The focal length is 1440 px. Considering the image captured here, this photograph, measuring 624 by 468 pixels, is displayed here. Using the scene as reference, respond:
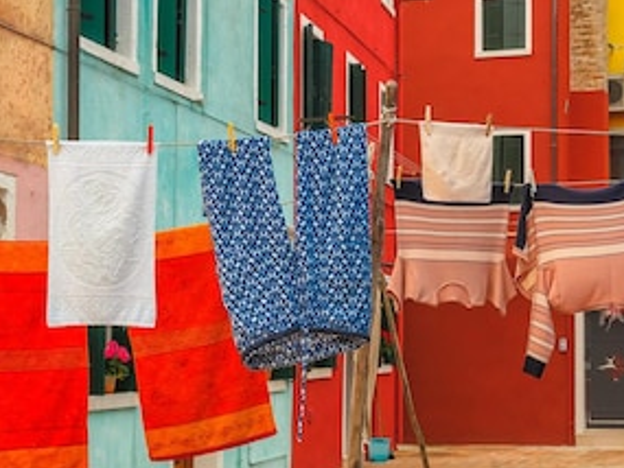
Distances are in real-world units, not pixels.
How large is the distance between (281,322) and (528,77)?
743 inches

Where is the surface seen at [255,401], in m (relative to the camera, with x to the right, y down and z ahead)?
(-0.37, 1.10, 9.65)

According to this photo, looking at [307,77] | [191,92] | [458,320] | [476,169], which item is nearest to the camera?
[476,169]

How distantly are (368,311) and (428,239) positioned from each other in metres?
2.59

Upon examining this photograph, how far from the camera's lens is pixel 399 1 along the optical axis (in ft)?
83.4

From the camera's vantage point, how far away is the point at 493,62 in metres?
27.4

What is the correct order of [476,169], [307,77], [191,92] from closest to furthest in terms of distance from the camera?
[476,169] < [191,92] < [307,77]

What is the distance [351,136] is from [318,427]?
11107 millimetres

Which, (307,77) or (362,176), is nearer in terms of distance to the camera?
(362,176)

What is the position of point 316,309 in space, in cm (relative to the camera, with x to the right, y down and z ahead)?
(3, 48, 922)

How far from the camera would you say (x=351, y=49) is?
72.5 ft

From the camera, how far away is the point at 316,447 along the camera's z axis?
1997 centimetres

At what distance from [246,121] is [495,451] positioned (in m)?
10.2

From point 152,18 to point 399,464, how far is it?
1028 centimetres

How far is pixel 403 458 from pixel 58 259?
1542cm

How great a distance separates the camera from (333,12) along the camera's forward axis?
21027 millimetres

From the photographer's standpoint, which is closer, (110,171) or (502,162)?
(110,171)

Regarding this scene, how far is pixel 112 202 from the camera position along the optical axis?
874cm

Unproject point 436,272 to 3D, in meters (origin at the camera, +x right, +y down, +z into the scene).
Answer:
(1.03, 0.32, 11.86)

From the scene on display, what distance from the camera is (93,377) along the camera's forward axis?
502 inches

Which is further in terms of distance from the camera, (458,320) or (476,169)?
(458,320)

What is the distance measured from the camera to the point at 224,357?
31.3 feet

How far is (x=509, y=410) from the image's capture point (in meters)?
26.3
